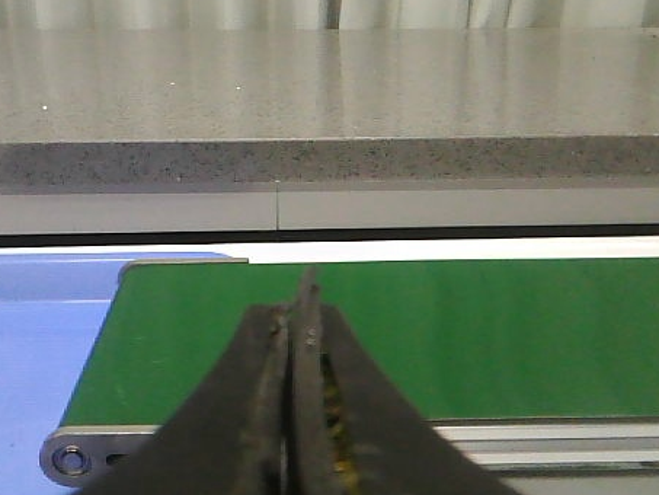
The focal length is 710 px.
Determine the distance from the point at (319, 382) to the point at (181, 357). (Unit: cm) Roughly 27.6 cm
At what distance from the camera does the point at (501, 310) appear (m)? Roughly 0.400 m
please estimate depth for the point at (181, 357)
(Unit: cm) Roughly 35.6 cm
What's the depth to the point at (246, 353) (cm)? Roughly 9.9 cm
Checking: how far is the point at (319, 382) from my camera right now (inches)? Roughly 3.6 in
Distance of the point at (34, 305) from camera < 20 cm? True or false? False
